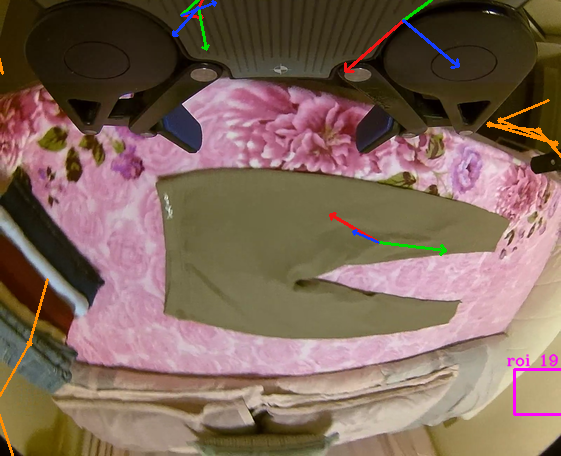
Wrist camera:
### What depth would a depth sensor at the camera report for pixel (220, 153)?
15.0 inches from the camera.

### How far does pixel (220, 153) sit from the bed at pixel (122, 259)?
roughly 11.4 inches

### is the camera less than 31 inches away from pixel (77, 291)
yes

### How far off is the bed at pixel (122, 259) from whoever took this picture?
Roughly 17.4 inches from the viewpoint.

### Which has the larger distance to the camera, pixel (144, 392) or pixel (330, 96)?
pixel (144, 392)

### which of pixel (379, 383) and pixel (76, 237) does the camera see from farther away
I think pixel (379, 383).

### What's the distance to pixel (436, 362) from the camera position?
I'd estimate 28.7 inches.

